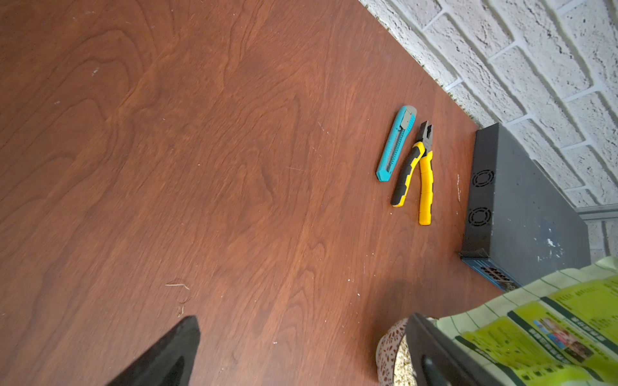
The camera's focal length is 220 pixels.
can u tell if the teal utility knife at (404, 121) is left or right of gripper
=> Pretty sure it's right.
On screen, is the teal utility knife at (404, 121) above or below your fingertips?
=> In the frame, the teal utility knife at (404, 121) is above the fingertips.
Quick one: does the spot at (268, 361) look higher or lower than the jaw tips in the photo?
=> The spot at (268, 361) is lower in the photo.
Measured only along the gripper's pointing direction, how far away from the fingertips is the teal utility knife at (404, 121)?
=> Approx. 12 in.
